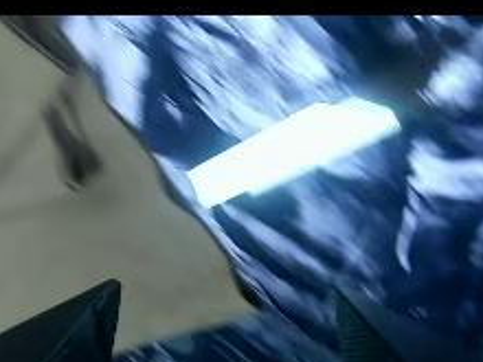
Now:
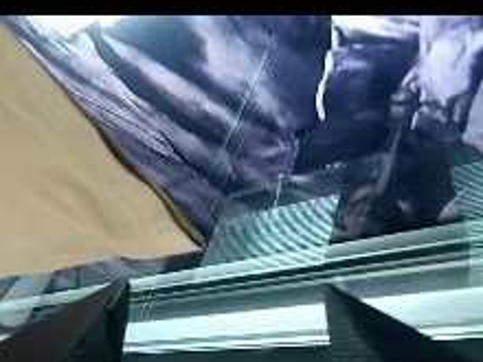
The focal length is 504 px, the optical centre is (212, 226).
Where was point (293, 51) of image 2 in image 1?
[376, 211]
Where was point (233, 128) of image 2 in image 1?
[323, 277]
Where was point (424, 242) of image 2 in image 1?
out of view
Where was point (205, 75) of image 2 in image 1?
[300, 231]
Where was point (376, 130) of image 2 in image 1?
[459, 281]
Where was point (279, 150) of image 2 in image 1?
[365, 296]
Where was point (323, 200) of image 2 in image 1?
hidden
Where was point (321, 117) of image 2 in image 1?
[407, 269]
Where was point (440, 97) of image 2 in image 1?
out of view
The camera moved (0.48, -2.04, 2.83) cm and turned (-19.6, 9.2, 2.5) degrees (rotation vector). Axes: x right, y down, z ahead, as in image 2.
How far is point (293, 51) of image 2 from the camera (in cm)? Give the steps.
Match in image 1: (376, 211)
Lens distortion: small
Without the rotation = (376, 211) rotated by (19.6, -9.2, -2.5) degrees = (293, 28)
Parallax in y = 28 - 51 = -23 px
Pixels from centre = 28 - 226 = -198 px
Depth = (focal length * move down - pixels from centre * move ahead) / parallax = (504 * (-2.04) - (-198) * 2.83) / (-23) = (-1028.16 - (-560.34)) / (-23) = -467.82 / (-23) = 20.3 cm
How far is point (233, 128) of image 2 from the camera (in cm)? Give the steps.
Match in image 1: (323, 277)
Lens distortion: small
Without the rotation = (323, 277) rotated by (19.6, -9.2, -2.5) degrees = (240, 99)
Parallax in y = 99 - 128 = -29 px
Pixels from centre = 99 - 226 = -127 px
Depth = (focal length * move down - pixels from centre * move ahead) / parallax = (504 * (-2.04) - (-127) * 2.83) / (-29) = (-1028.16 - (-359.41)) / (-29) = -668.75 / (-29) = 23.1 cm
